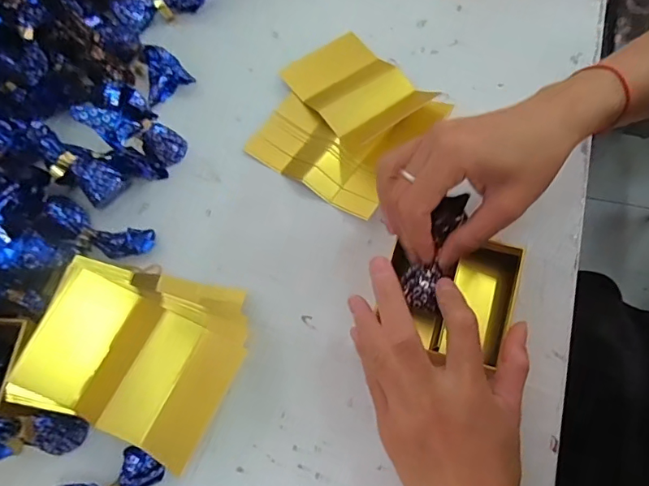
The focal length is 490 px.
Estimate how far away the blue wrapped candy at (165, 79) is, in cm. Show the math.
Edge pixels: (154, 45), (154, 107)
True size ≈ 5.4 cm
Apparent size = 107 − 45 = 62 px
Depth = focal length × true size ÷ apparent size = 490 × 5.4 ÷ 62 = 42.7 cm
